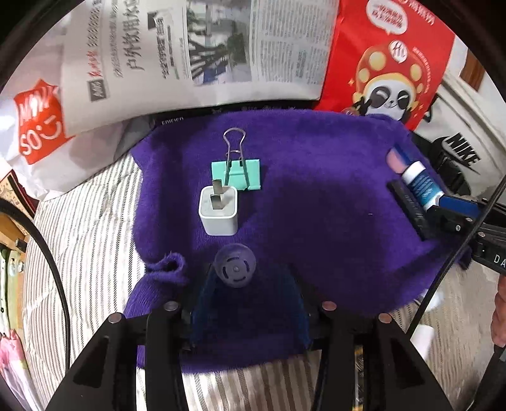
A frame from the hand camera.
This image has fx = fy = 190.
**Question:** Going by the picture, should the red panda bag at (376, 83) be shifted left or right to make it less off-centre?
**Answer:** left

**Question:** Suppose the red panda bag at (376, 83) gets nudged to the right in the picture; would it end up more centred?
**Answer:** no

